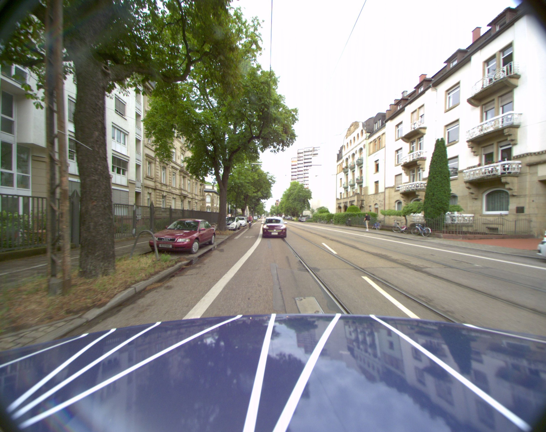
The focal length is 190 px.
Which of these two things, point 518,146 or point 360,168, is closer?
point 518,146

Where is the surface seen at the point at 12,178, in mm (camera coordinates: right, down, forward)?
(-16639, -2498, 12207)

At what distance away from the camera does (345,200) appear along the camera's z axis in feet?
126

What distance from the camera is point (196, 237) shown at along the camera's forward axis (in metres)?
8.18

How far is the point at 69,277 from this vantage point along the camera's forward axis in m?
4.42

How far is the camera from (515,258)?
26.2 feet

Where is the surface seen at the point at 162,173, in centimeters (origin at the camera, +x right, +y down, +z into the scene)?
(-1476, -585, 2534)

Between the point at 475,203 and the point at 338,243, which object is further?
the point at 475,203

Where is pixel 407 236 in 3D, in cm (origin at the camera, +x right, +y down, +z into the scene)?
(1054, 147, 1513)

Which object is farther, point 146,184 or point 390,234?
point 146,184

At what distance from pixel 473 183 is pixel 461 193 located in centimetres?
208

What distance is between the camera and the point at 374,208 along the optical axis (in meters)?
32.1

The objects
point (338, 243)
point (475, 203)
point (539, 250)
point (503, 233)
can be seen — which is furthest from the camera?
point (475, 203)

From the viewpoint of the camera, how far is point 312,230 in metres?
21.3

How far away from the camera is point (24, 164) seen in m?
12.2

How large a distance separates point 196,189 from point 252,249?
33527 mm

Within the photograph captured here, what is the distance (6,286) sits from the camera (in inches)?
165

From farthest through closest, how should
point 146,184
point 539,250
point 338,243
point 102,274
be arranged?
1. point 146,184
2. point 338,243
3. point 539,250
4. point 102,274

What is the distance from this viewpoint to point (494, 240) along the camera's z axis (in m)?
12.5

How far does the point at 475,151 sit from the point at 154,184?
1287 inches

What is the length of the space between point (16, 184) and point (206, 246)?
37.6ft

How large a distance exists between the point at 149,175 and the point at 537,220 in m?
34.6

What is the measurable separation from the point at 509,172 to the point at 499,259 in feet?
35.5
